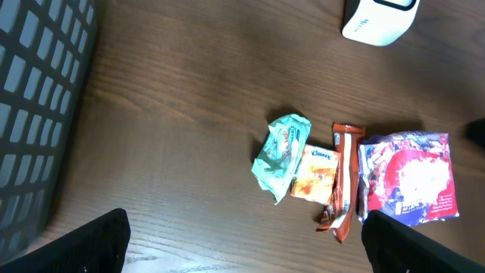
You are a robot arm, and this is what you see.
Q1. how long the teal packet near (276, 161) in real life
Report lengths in inches. Tell me briefly.
A1. Somewhere around 4.2 inches.

Q2. Exceeds 3 inches in width: the teal packet near (276, 161)?
A2. no

Q3. the depth at the white barcode scanner? Report lengths in inches. Tell me briefly.
A3. 13.5 inches from the camera.

